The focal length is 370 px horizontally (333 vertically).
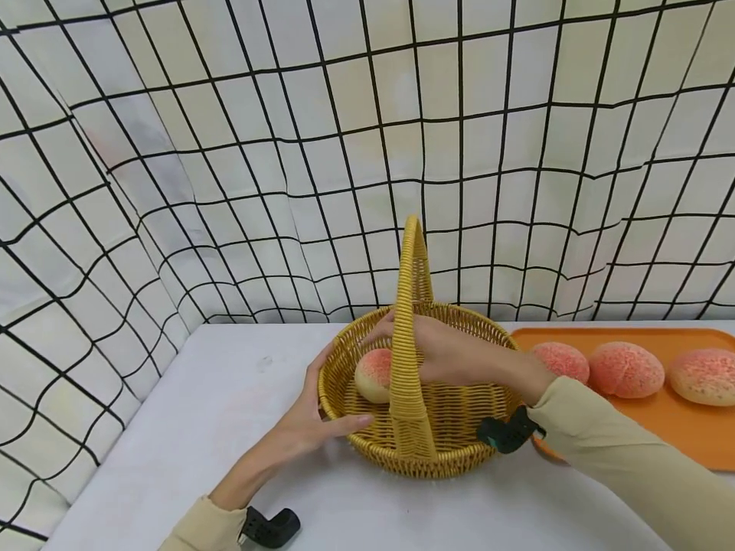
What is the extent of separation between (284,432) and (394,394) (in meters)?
0.173

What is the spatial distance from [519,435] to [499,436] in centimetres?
1.8

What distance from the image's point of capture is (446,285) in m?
0.636

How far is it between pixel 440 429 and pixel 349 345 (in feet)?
0.557

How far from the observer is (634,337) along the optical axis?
552mm

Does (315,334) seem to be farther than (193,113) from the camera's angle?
Yes

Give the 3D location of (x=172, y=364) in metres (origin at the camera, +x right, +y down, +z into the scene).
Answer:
(-0.315, 0.161, 0.604)

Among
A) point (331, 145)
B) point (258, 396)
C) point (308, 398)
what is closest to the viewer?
point (308, 398)

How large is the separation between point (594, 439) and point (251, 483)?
0.309 m

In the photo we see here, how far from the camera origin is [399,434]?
326mm

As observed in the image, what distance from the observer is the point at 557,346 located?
1.547ft

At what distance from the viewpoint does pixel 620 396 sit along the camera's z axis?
0.465 meters

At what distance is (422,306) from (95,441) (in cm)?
46.5

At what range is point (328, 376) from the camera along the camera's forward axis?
477 millimetres

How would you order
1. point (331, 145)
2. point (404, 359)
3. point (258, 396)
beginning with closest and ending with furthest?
point (404, 359) → point (331, 145) → point (258, 396)

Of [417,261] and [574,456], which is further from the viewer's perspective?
[417,261]

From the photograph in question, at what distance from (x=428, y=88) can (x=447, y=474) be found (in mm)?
489

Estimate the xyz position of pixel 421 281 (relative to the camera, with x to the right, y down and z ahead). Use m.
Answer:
(0.076, 0.009, 0.527)

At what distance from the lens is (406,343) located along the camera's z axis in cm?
28.3

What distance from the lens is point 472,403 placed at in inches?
19.14

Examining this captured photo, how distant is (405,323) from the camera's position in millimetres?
282

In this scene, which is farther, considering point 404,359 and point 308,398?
point 308,398

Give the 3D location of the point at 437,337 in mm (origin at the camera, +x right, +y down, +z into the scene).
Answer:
(68, 67, 364)
